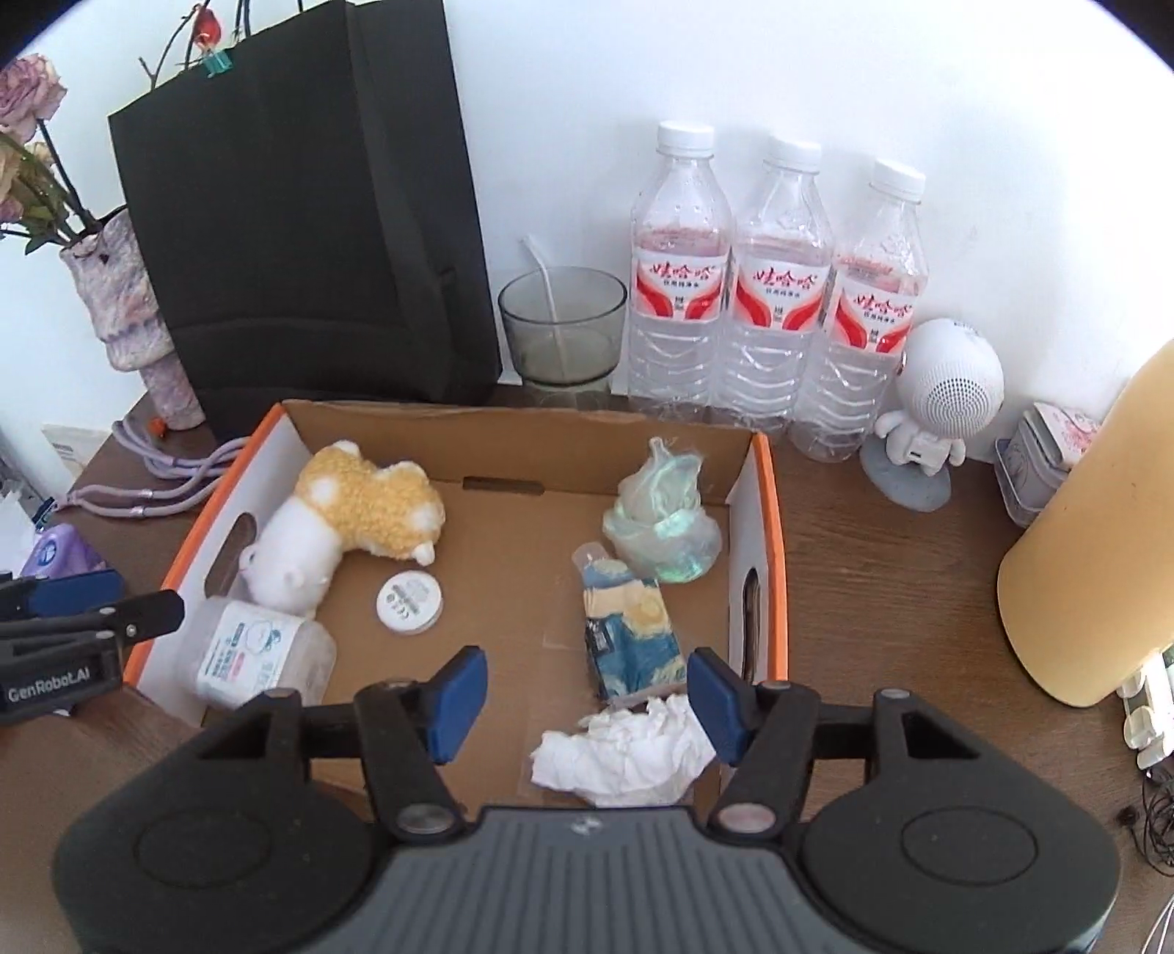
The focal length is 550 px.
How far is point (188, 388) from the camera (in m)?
0.412
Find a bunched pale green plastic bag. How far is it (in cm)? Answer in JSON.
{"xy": [660, 514], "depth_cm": 28.8}
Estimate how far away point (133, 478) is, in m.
0.399
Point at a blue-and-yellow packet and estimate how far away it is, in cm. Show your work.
Position in the image: (627, 638)
Edge pixels: (585, 634), (668, 613)
Span in pixels = √((668 − 585)² + (634 − 613)²) = 86 px
True span ≈ 4.6 cm
Depth = focal length × true span / span in pixels = 550 × 4.6 / 86 = 29.4 cm
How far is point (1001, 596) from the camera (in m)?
0.299
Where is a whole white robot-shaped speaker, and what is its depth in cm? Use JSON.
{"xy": [939, 411], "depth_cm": 30.1}
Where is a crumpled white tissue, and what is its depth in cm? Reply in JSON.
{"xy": [624, 748], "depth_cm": 23.6}
